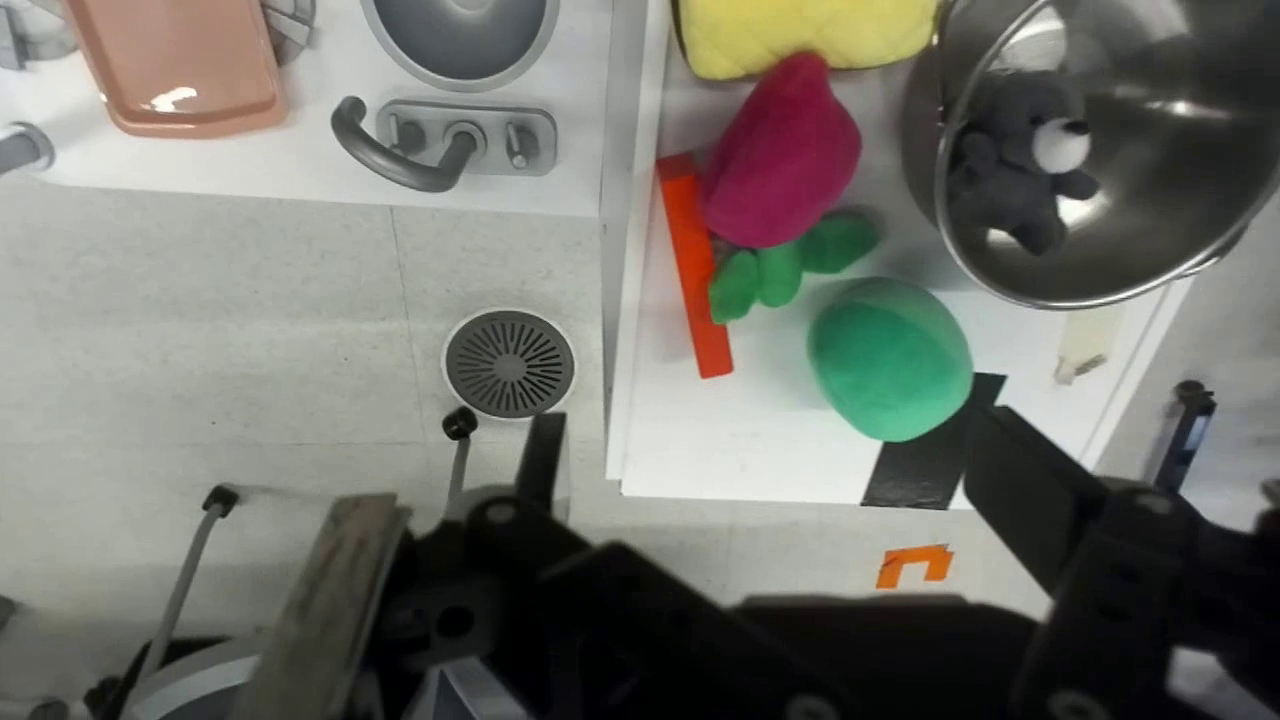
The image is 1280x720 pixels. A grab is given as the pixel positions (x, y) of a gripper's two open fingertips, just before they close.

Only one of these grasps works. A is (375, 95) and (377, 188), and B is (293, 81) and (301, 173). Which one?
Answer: A

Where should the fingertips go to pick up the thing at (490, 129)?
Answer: [[382, 98], [384, 197]]

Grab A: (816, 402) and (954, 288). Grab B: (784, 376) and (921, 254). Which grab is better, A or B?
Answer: A

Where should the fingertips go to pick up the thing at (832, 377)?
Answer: [[814, 402], [961, 293]]

